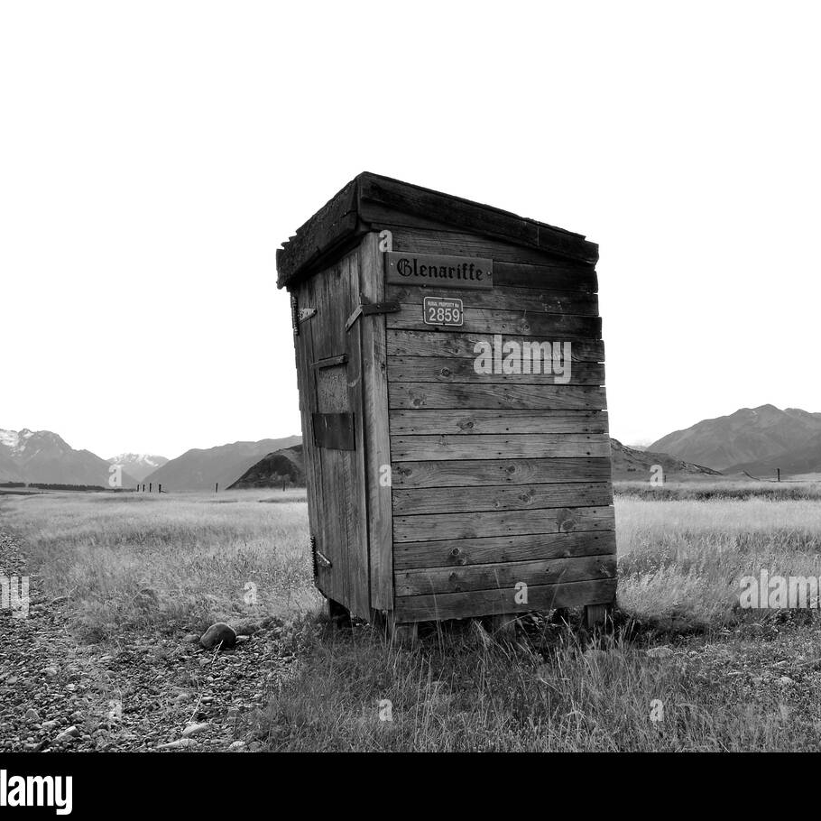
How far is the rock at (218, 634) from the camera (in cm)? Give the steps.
Edges: (199, 639), (237, 639)
True size: about 33.9 cm
Size in pixels = 237 - 199 = 38 px
Focal length: about 770 px
Depth = focal length * true size / size in pixels = 770 * 33.9 / 38 = 686.9 cm
